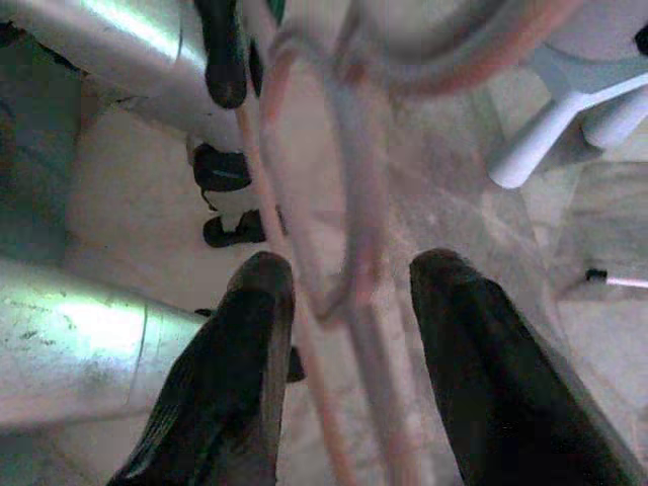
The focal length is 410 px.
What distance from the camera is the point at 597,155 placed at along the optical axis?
88.4cm

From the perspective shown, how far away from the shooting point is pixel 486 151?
881mm

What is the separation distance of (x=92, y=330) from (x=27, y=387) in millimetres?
39

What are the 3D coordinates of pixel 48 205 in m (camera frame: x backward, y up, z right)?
(-0.861, 0.071, -0.587)

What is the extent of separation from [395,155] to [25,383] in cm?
77.8

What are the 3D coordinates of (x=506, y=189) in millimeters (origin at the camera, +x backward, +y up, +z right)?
(-857, 102, 384)

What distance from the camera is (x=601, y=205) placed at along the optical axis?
2.798 feet

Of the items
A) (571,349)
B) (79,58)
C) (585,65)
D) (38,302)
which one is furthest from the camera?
(571,349)

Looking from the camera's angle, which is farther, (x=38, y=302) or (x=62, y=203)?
(x=62, y=203)

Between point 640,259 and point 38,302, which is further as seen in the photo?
point 640,259

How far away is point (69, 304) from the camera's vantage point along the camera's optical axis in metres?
0.23

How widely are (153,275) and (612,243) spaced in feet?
3.10

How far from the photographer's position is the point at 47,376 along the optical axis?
21.6cm

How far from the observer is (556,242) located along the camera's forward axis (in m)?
0.83

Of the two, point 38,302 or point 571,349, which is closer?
point 38,302

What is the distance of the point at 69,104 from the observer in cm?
94.1

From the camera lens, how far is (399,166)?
870 millimetres

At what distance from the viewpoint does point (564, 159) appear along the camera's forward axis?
0.88 metres

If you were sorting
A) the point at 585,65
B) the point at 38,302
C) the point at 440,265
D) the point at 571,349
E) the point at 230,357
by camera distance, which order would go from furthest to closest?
the point at 571,349, the point at 585,65, the point at 38,302, the point at 440,265, the point at 230,357

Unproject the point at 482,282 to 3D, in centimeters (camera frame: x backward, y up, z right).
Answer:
(-7.6, -0.8, 2.9)

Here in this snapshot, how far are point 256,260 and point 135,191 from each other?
90.6cm

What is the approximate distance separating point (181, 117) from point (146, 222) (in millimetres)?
586

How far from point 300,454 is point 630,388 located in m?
0.61
